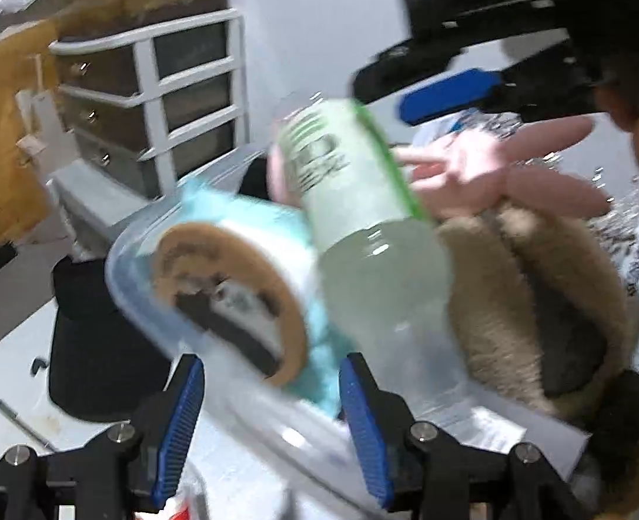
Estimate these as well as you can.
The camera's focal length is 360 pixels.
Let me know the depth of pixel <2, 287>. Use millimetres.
632 mm
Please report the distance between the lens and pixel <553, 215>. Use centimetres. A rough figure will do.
18 cm
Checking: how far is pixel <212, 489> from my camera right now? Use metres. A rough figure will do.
0.27 m
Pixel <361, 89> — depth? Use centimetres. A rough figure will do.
16 cm
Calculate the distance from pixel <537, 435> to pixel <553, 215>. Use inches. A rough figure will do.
5 in
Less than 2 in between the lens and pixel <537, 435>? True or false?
False
